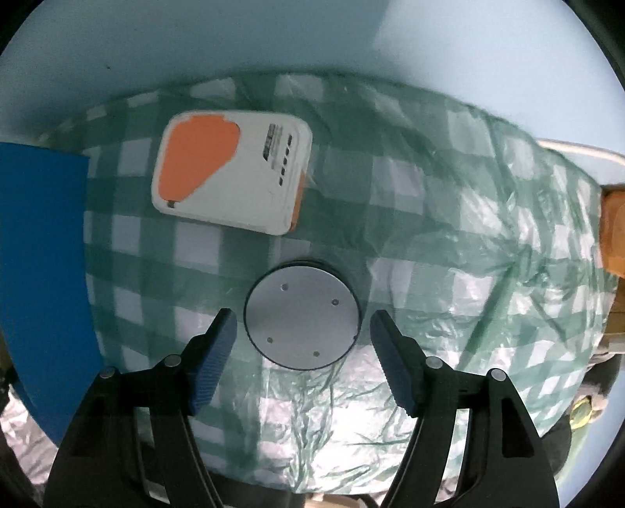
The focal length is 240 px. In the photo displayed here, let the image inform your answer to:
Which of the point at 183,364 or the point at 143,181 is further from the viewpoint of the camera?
the point at 143,181

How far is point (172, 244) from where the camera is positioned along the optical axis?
0.145 meters

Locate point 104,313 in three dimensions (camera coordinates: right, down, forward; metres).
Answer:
(-0.186, 0.056, 0.164)

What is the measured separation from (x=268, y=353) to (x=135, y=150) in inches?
6.81

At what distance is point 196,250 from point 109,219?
0.095 m

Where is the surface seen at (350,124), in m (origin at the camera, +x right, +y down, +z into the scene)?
(0.027, -0.074, 0.123)

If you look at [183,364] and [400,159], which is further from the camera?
[400,159]

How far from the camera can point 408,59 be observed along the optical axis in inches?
4.30

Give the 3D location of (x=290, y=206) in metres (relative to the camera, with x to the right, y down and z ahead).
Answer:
(-0.007, -0.023, 0.118)

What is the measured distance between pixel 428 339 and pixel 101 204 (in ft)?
0.885

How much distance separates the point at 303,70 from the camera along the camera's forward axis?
0.121m

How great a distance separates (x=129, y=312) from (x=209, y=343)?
133 mm

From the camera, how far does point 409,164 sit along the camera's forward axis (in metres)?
0.122

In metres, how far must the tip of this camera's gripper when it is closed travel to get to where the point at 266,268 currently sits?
0.038

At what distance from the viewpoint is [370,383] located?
0.140 metres

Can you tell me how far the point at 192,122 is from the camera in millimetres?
115

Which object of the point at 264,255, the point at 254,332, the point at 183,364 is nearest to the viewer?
the point at 183,364

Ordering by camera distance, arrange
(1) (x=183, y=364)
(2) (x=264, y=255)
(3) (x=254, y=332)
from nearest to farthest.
(1) (x=183, y=364) < (3) (x=254, y=332) < (2) (x=264, y=255)

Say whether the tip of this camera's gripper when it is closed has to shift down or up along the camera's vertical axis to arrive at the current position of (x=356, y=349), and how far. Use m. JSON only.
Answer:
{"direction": "down", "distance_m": 0.022}

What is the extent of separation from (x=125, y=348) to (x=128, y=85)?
0.787ft

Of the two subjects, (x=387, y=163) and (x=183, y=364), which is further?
(x=387, y=163)

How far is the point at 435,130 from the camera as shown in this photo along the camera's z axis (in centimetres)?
11.6

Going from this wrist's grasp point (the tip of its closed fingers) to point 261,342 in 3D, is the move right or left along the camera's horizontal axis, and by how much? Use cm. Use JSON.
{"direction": "left", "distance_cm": 2.2}

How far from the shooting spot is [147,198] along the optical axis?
0.472ft

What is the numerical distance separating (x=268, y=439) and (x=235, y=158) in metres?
0.207

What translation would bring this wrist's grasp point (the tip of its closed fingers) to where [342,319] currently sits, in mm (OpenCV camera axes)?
(17, -6, -18)

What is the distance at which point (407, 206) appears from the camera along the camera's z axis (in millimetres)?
125
